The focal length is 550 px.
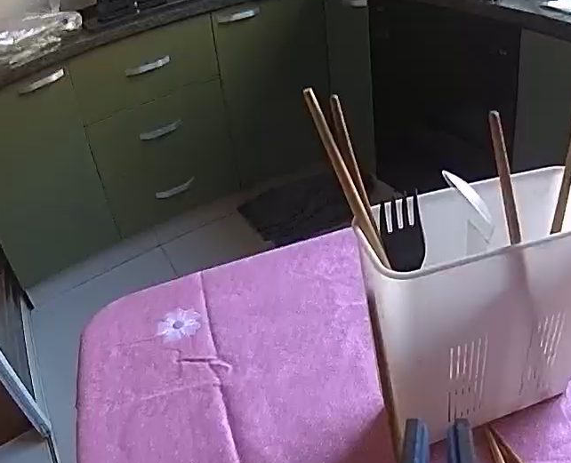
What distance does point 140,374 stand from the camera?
0.450 m

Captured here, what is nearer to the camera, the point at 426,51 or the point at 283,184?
the point at 426,51

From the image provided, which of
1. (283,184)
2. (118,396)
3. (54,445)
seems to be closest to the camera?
(118,396)

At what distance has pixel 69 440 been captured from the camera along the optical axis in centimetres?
131.5

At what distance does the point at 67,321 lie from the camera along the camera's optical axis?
1731mm

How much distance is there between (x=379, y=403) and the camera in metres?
0.379

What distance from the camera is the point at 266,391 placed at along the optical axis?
40.9 cm

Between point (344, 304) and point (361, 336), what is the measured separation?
43mm

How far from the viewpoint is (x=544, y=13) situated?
100.7 centimetres

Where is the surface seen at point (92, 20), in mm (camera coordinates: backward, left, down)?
(-1720, 702, -725)

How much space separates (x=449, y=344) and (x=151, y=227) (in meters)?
1.753

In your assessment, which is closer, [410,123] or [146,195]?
[410,123]

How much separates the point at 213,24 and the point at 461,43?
2.671 feet

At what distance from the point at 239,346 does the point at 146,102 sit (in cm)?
141.9

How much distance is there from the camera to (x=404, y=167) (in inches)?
69.05

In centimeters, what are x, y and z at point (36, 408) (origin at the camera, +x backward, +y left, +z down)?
(-131.5, 69.5, 43.4)

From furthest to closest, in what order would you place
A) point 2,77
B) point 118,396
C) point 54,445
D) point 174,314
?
point 2,77 > point 54,445 > point 174,314 > point 118,396

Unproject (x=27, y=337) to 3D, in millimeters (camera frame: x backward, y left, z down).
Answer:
(-1643, 871, 307)

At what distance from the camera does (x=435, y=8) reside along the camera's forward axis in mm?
1308

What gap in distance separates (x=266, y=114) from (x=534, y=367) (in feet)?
5.633

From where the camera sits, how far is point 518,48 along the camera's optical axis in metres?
1.104

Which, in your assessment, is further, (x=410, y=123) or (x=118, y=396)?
(x=410, y=123)

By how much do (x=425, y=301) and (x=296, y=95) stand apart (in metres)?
1.772
